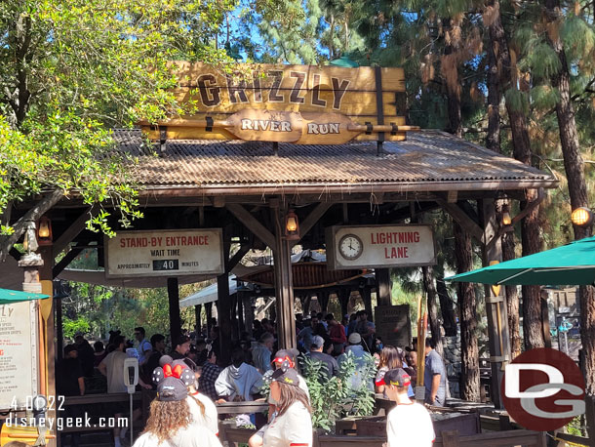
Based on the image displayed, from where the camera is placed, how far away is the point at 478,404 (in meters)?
9.54

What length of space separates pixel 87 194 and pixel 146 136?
207 centimetres

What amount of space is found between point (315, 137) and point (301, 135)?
0.23 meters

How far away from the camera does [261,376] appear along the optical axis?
9922 millimetres

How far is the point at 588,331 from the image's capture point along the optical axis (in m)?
13.1

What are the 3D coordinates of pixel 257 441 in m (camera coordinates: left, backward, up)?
(0.28, -5.55, -1.54)

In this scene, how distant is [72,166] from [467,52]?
885cm

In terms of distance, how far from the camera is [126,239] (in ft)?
35.8

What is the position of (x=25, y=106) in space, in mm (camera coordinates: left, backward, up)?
(3263, -9422, 1400)

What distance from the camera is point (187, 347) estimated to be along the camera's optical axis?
10375 mm

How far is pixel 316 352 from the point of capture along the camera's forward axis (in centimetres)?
992

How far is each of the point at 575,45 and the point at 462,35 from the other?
378 cm

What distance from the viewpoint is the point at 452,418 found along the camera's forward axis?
7.62 m

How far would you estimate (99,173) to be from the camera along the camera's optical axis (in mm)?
8773

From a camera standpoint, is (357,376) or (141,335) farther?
(141,335)

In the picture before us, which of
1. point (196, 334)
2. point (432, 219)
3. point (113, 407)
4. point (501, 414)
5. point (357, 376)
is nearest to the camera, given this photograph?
point (501, 414)

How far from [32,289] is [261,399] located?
118 inches

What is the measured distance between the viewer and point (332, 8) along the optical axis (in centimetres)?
2066

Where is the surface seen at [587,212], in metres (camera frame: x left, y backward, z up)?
(-3.35, -9.05, 0.13)

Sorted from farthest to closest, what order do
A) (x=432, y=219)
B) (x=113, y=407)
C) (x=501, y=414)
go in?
(x=432, y=219), (x=113, y=407), (x=501, y=414)

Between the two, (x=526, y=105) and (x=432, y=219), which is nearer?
(x=526, y=105)

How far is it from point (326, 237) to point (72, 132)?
4399 millimetres

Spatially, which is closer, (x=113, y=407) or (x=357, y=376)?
(x=357, y=376)
